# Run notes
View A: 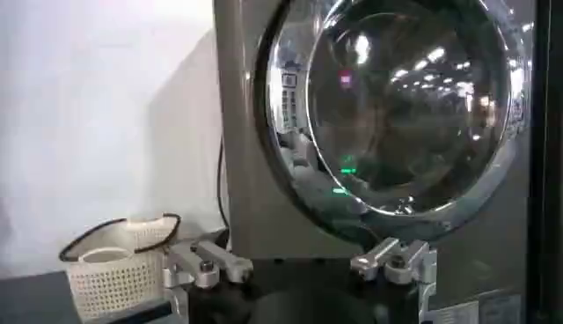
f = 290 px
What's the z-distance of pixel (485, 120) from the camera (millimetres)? Estimated at 568mm.
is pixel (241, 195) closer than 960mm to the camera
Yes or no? yes
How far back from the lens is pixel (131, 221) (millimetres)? Somewhere near 1065mm.
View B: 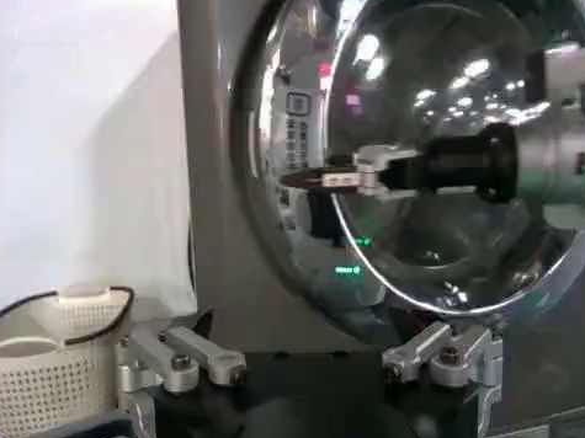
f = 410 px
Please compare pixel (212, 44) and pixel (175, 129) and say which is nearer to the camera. Pixel (212, 44) is in front.
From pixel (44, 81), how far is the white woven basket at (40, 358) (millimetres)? 737mm
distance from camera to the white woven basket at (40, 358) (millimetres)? Roughly 721mm.
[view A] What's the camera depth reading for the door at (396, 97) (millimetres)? Around 569mm.
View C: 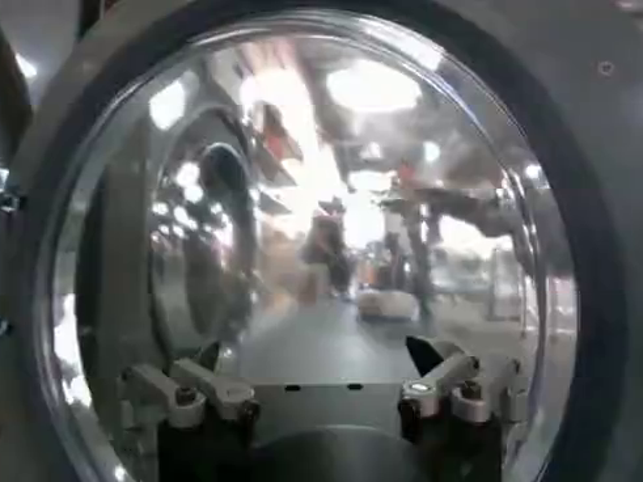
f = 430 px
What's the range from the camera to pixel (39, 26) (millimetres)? Pixel (39, 26) sits about 414mm away.
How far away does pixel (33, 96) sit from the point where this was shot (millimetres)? 410mm or so.
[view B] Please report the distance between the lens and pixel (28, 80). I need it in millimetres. 1058mm, roughly.
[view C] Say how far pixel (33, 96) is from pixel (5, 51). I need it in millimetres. Roughly 45mm in a straight line.
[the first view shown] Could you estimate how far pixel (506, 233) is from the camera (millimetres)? That's 653mm.
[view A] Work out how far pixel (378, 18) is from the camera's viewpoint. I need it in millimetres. The camera is 547mm from pixel (378, 18).
